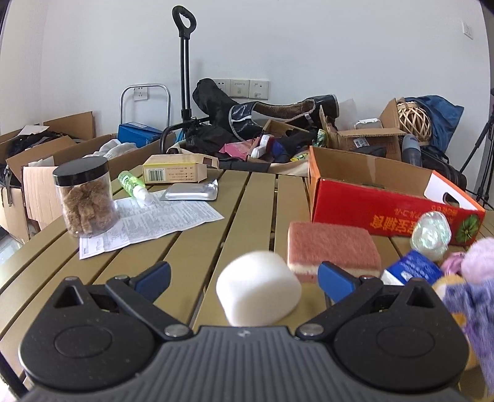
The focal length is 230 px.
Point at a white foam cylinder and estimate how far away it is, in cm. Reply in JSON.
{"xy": [258, 289], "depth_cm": 15.2}
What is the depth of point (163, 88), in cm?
98.0
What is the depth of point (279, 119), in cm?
88.5
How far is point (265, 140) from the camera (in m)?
0.653
